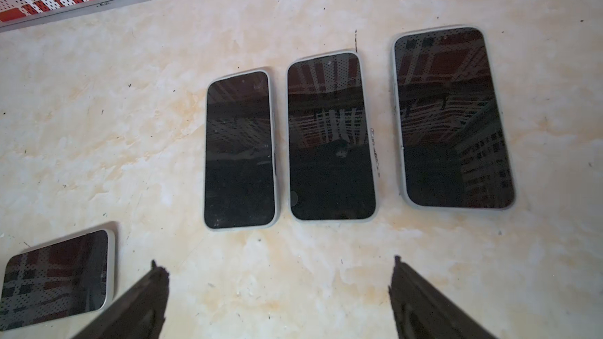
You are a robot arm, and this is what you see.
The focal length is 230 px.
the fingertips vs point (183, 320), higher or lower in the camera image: Higher.
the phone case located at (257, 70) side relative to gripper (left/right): Left.
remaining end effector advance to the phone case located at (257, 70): 20.6 cm.
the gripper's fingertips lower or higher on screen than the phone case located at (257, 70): Lower.
